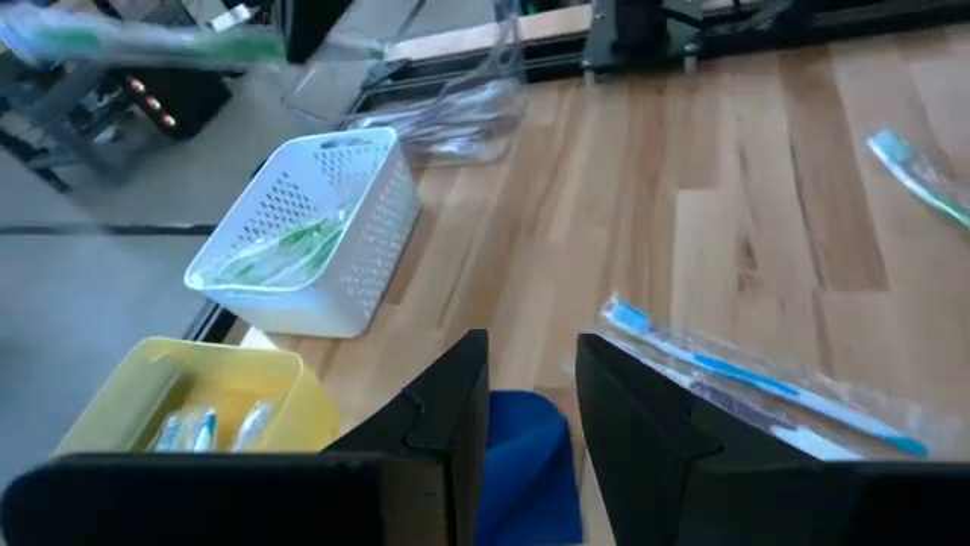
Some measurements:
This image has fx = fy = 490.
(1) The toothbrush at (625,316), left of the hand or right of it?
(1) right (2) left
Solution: (1) right
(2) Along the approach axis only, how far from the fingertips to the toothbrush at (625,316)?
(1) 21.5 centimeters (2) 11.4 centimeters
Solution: (1) 21.5 centimeters
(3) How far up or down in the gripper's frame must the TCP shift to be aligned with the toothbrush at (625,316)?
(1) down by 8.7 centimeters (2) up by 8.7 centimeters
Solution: (1) down by 8.7 centimeters
